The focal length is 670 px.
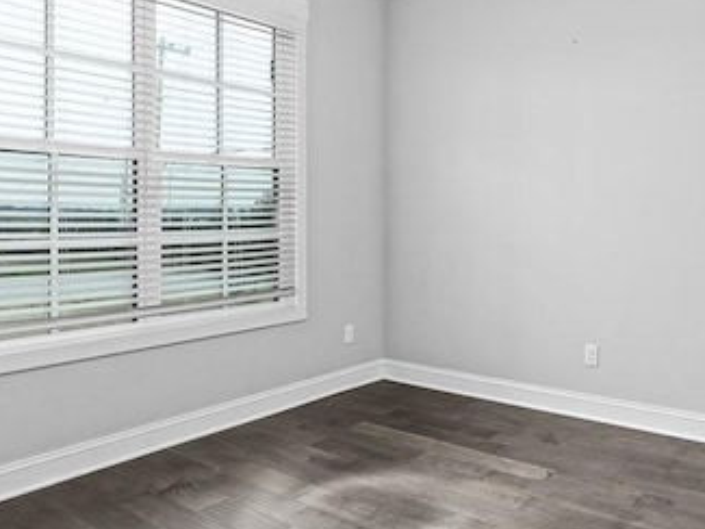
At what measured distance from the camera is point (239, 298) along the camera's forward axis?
394 cm

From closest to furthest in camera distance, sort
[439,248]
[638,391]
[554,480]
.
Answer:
[554,480] → [638,391] → [439,248]

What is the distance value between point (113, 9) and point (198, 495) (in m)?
2.28

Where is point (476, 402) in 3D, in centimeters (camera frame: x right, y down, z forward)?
(79, 86, 417)

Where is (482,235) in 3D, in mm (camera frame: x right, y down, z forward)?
(847, -191, 4223)

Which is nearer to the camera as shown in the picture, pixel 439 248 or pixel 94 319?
pixel 94 319

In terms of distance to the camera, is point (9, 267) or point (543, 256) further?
point (543, 256)

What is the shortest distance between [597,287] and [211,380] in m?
2.20

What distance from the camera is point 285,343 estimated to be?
4.17 metres

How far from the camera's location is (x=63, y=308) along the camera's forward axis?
3.25 m

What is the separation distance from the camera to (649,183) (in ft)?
11.2

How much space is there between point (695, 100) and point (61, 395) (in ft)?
11.0

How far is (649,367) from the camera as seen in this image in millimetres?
3484

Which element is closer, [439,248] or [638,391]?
[638,391]

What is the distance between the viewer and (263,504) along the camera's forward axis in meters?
2.85

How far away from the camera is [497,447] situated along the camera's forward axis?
336cm

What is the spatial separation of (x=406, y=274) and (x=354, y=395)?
896mm

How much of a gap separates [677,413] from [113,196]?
306cm

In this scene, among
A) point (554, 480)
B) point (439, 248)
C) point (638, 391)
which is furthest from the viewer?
point (439, 248)

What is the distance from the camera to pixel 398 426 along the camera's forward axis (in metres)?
3.77

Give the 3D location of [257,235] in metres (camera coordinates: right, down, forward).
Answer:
(-0.54, -0.18, 4.02)

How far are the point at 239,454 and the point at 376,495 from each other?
33.8 inches

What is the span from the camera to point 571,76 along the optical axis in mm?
3726
